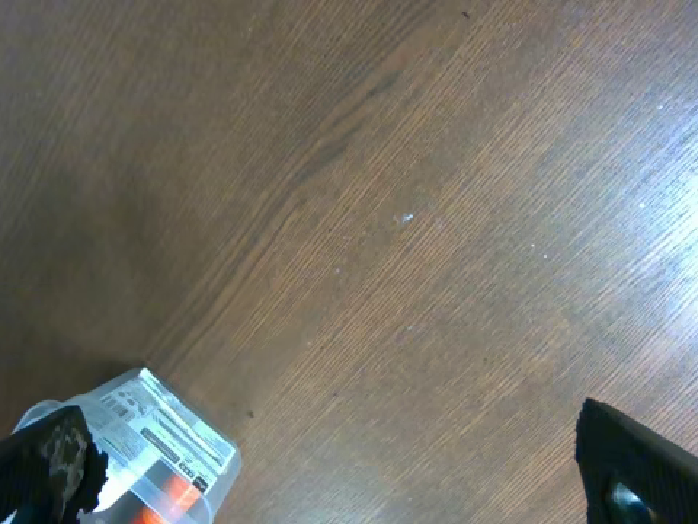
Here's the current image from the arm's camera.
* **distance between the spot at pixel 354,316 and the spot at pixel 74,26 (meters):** 0.281
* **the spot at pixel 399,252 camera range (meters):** 0.309
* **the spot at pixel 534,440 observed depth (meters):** 0.316
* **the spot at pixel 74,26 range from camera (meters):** 0.315
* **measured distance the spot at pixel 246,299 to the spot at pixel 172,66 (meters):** 0.167
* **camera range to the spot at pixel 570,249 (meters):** 0.293
